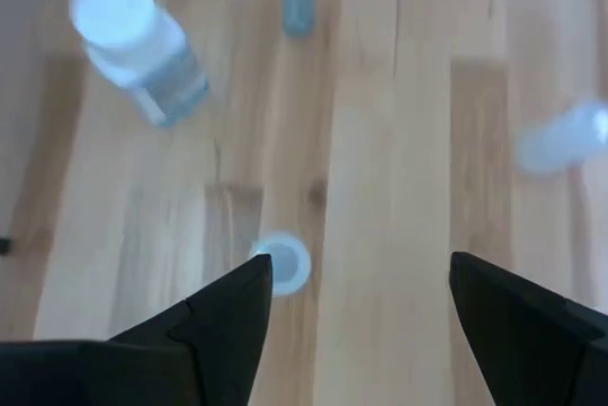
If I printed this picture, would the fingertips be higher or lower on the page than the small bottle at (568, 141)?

Lower

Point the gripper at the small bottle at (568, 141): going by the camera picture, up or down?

Up

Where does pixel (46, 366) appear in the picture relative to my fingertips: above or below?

Below

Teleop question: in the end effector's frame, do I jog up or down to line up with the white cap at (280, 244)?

Down

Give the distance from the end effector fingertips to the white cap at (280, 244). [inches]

5.7 inches

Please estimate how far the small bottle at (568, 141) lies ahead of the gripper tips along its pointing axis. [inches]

4.9 inches

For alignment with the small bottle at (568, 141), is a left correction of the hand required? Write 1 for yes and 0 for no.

0

